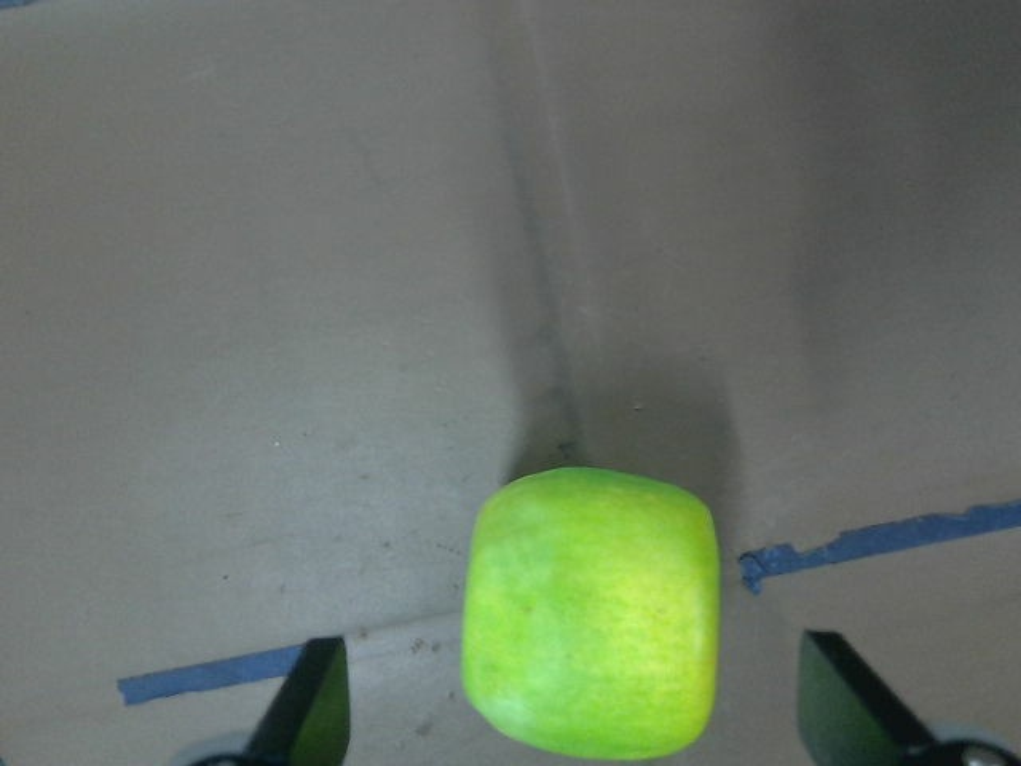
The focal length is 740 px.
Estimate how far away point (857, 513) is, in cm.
24.5
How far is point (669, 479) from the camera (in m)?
0.246
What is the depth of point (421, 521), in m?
0.251
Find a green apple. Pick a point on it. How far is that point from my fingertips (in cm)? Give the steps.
Where the fingertips would meet: pixel (570, 655), depth ~ 16.0 cm
Green apple: pixel (591, 639), depth ~ 17.8 cm
Forward = object depth - fingertip depth = 17.8 - 16.0 = 1.8 cm
Right of the fingertips ~ 0.6 cm
Down from the fingertips ~ 0.3 cm
Total distance = sqrt(forward**2 + right**2 + down**2) = sqrt(1.8**2 + 0.6**2 + 0.3**2) = 1.9 cm
